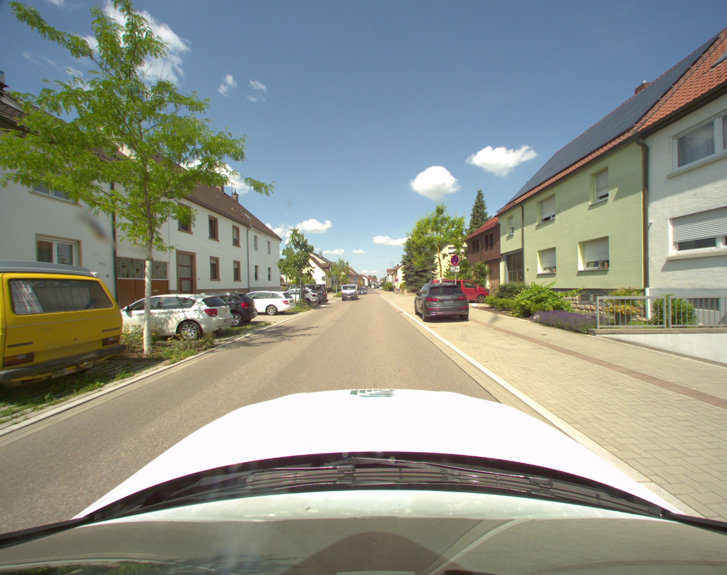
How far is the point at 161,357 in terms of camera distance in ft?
20.7

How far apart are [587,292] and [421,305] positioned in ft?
25.8

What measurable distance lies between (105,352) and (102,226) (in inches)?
441

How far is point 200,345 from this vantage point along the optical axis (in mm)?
7249

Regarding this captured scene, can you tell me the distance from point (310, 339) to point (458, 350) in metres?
4.20

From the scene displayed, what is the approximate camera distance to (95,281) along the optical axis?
5023 mm

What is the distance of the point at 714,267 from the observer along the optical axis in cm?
799

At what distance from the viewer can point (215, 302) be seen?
9811 millimetres

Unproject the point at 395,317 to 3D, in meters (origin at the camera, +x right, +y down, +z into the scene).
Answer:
(1.34, 1.55, 13.41)

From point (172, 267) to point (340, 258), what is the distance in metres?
34.5

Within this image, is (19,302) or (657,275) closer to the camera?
(19,302)

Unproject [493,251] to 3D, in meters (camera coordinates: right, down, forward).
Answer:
(10.49, -2.83, 22.88)

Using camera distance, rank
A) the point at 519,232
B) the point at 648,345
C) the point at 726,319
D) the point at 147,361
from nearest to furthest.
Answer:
the point at 147,361
the point at 648,345
the point at 726,319
the point at 519,232

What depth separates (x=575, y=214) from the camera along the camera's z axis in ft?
43.9

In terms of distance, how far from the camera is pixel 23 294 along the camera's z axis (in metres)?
3.96

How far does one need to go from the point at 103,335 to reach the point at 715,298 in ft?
50.3

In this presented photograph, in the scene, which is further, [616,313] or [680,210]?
[680,210]

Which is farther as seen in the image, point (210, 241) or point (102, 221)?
point (210, 241)

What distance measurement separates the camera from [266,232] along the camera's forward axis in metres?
30.3

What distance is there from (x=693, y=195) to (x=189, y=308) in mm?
16150

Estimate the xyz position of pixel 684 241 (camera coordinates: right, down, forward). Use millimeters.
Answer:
(10450, -1452, 9006)

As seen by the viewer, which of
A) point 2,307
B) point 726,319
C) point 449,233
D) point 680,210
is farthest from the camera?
point 449,233

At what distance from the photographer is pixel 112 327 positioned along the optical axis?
5062mm
